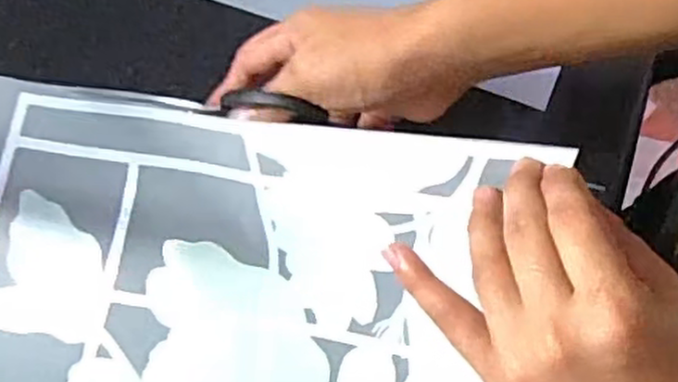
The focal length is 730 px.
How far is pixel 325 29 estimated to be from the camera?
0.391 meters

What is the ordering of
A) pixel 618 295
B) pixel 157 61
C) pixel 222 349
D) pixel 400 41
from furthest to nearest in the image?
pixel 157 61
pixel 222 349
pixel 400 41
pixel 618 295

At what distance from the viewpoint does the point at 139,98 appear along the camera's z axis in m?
0.495

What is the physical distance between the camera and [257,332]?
445mm

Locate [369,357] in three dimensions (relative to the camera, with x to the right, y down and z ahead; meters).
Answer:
(0.017, 0.093, 0.405)

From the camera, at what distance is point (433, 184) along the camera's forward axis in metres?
0.353

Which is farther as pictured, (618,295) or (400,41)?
(400,41)

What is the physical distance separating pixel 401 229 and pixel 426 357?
0.233 feet

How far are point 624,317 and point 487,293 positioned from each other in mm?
63

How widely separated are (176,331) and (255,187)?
105 millimetres

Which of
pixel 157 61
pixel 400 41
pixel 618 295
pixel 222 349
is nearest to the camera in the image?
pixel 618 295

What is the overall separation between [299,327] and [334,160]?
0.354ft

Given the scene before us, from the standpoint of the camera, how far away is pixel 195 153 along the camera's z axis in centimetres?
46.7

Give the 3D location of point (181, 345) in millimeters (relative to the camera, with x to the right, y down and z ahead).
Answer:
(-93, 95, 459)

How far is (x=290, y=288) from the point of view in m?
0.437

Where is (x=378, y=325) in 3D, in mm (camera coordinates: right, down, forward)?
(22, 75, 400)

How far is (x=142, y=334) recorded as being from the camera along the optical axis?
0.466 m

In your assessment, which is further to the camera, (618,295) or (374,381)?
(374,381)

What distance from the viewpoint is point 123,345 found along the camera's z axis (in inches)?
18.40

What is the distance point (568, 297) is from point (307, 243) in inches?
7.81

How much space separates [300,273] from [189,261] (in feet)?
0.256

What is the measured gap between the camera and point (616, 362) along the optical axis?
236mm

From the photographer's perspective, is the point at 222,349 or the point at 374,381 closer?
the point at 374,381
